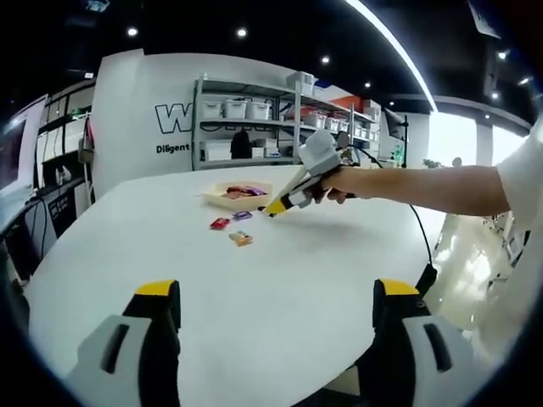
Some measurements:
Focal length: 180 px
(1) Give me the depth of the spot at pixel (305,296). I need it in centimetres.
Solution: 19.1 cm
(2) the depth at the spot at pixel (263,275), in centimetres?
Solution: 22.8 cm
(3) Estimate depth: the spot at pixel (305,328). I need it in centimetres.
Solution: 14.6 cm
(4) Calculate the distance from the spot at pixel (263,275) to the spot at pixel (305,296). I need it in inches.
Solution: 2.6 in
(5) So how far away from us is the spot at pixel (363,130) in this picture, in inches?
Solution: 143.1 in
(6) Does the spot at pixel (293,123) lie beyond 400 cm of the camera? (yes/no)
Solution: no
